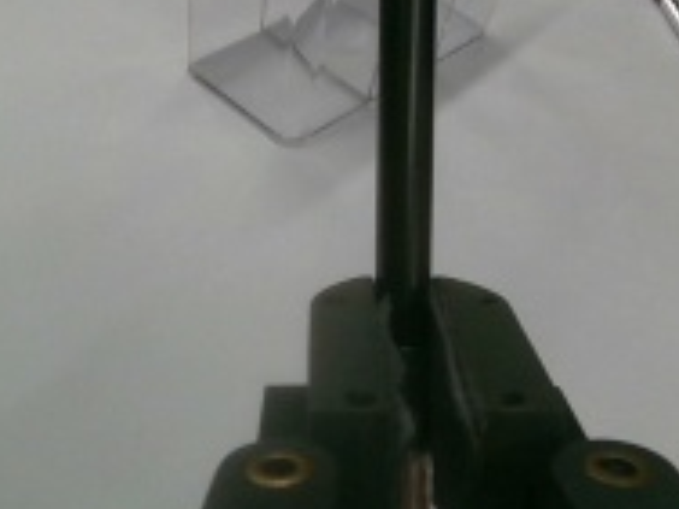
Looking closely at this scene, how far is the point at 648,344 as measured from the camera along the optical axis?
250 mm

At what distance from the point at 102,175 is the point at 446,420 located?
201 mm

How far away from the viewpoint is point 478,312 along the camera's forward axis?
97 millimetres

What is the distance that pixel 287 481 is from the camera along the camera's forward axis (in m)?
0.07

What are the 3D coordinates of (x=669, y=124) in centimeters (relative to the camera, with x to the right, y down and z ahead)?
(13.8, -5.4, 33.1)

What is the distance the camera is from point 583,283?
262mm

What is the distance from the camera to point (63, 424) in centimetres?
19.9

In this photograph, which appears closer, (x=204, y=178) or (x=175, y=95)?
(x=204, y=178)

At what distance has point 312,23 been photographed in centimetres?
24.9

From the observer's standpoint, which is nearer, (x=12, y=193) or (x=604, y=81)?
(x=12, y=193)

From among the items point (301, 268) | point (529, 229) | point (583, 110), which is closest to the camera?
point (301, 268)

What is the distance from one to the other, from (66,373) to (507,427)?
0.16m

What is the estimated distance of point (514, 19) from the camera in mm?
364

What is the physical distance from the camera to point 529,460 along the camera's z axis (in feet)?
0.25

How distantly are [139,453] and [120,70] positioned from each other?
156 millimetres

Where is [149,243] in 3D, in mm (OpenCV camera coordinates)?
(-59, -3, 243)

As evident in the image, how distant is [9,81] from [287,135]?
101 millimetres

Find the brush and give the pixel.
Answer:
[402, 81]
